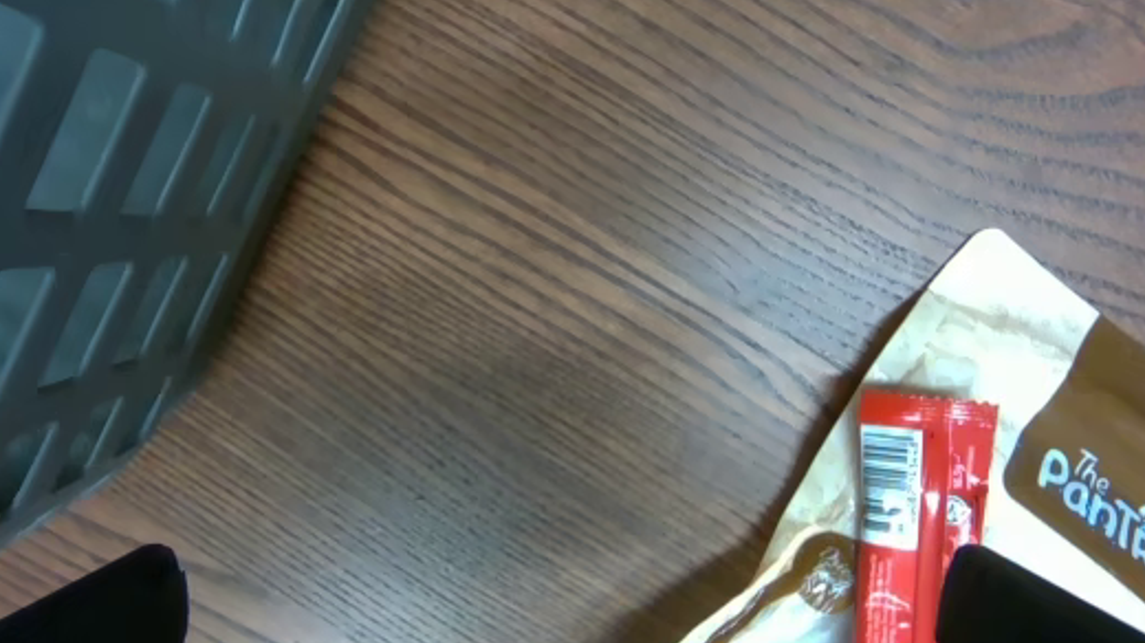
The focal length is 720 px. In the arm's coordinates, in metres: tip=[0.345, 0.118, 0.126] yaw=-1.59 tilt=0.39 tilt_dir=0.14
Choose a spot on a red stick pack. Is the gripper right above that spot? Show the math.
Red stick pack: at (928, 434)
Going straight down, the gripper lands at: (577, 412)
Offset right in the image ≈ 0.096 m
Offset up in the image ≈ 0.001 m
Image right, in the arm's axes = (cos(yaw), sin(yaw)) = (cos(-1.59), sin(-1.59)) = (-0.019, -1.000)
Image up, in the arm's axes = (-sin(yaw), cos(yaw)) = (1.000, -0.019)
Move = offset right × image right + offset up × image up = 0.096 × (-0.019, -1.000) + 0.001 × (1.000, -0.019) = (-0.001, -0.096) m
Goal = tip + move = (0.345, 0.118) + (-0.001, -0.096) = (0.344, 0.022) m
Length of the move = √((-0.001)² + (-0.096)²) = 0.096 m
Lined up (within 0.02 m)? 0.096 ≥ 0.02, so no
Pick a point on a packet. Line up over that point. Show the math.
Packet: at (1117, 509)
Going straight down, the gripper lands at: (577, 412)
Offset right in the image ≈ 0.150 m
Offset up in the image ≈ -0.021 m
Image right, in the arm's axes = (cos(yaw), sin(yaw)) = (cos(-1.59), sin(-1.59)) = (-0.019, -1.000)
Image up, in the arm's axes = (-sin(yaw), cos(yaw)) = (1.000, -0.019)
Move = offset right × image right + offset up × image up = 0.150 × (-0.019, -1.000) + (-0.021) × (1.000, -0.019) = (-0.024, -0.150) m
Goal = tip + move = (0.345, 0.118) + (-0.024, -0.150) = (0.321, -0.032) m
Length of the move = √((-0.024)² + (-0.150)²) = 0.152 m
Lined up before moving (within 0.02 m)? 0.152 ≥ 0.02, so no
